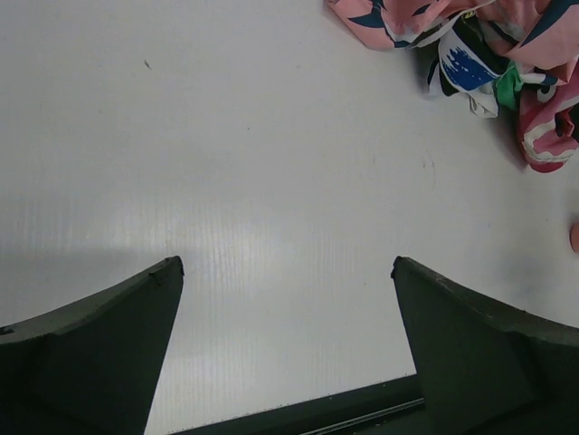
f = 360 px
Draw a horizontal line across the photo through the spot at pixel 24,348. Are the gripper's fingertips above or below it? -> In the photo, the gripper's fingertips are above the spot at pixel 24,348.
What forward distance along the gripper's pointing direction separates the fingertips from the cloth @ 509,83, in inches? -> About 12.9 in along the axis.
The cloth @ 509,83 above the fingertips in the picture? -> Yes.
